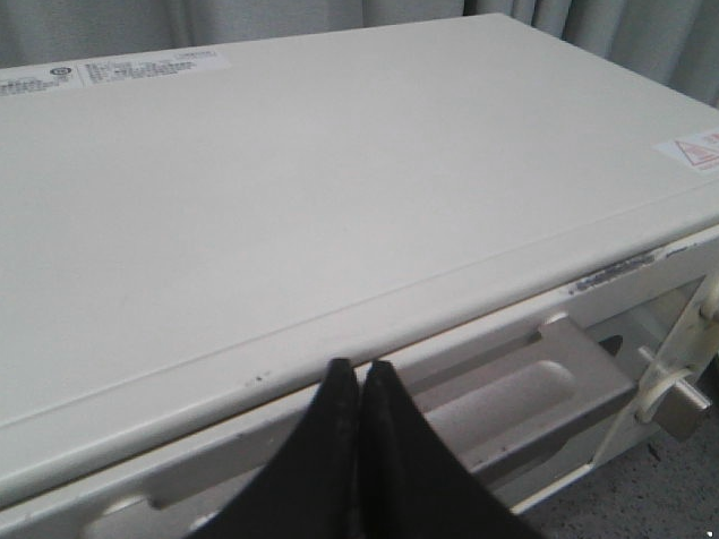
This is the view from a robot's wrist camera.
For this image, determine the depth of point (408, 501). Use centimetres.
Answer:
6.9 centimetres
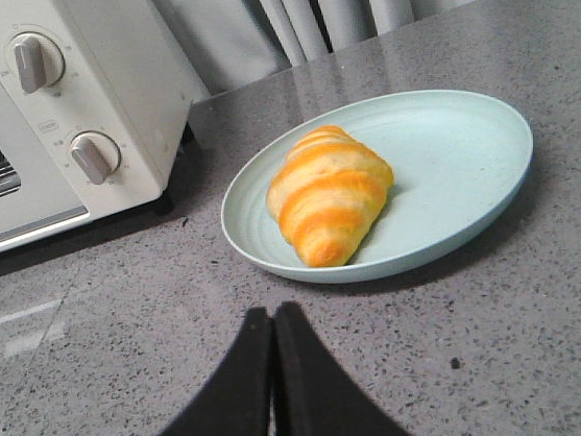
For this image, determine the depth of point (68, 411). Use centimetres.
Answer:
28.1 centimetres
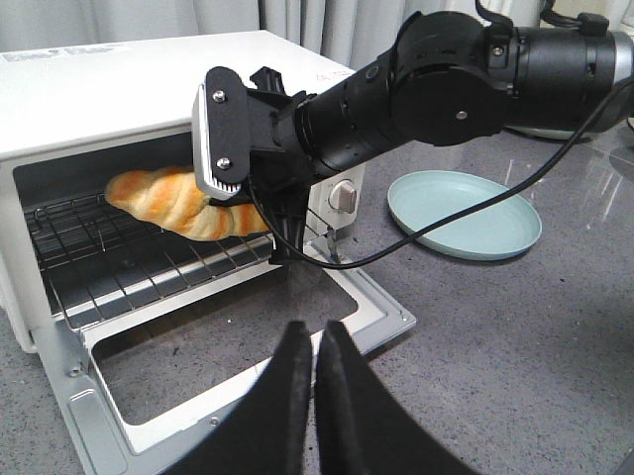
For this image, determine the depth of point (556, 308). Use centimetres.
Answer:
53.4 centimetres
